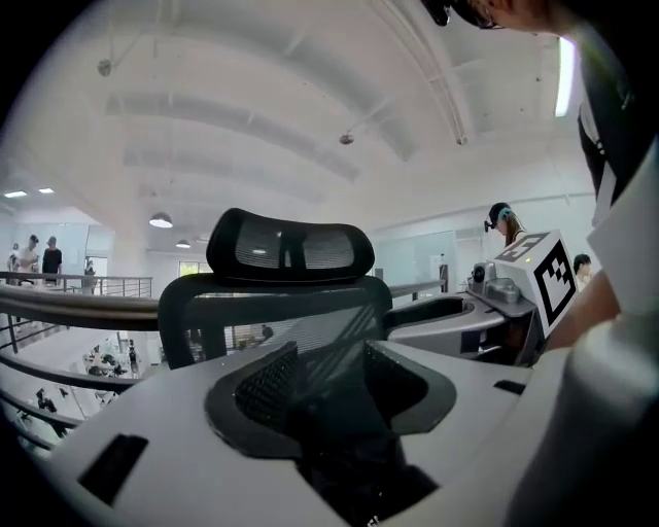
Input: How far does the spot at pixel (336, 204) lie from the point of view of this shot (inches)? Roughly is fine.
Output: 173
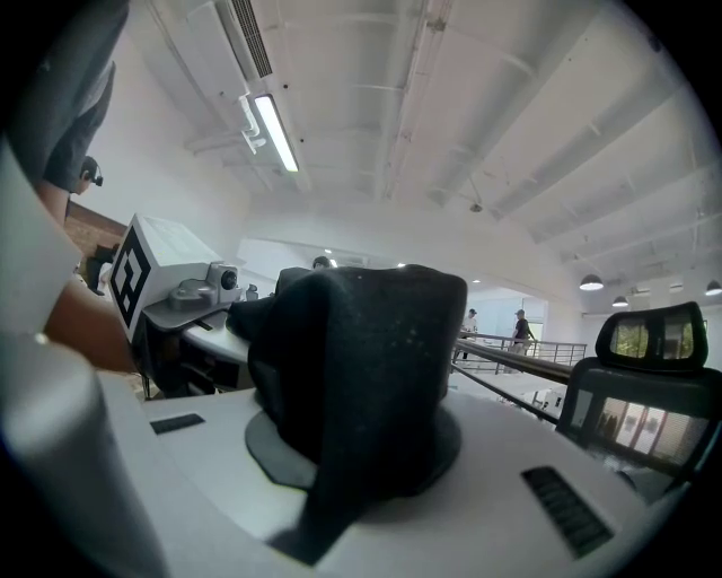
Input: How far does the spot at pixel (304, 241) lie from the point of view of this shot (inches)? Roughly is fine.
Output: 127
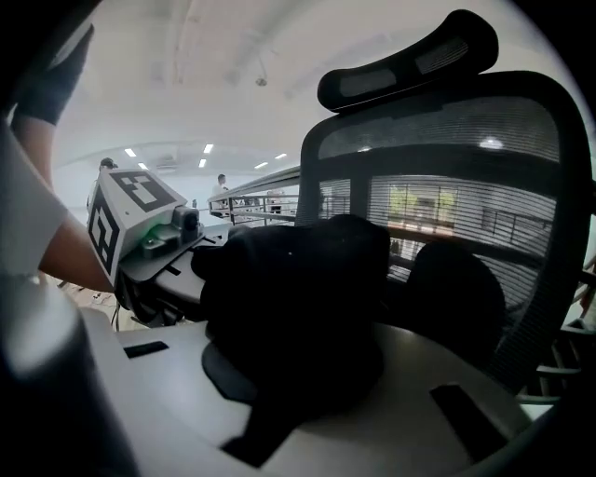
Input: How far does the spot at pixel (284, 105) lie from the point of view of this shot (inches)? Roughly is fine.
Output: 112
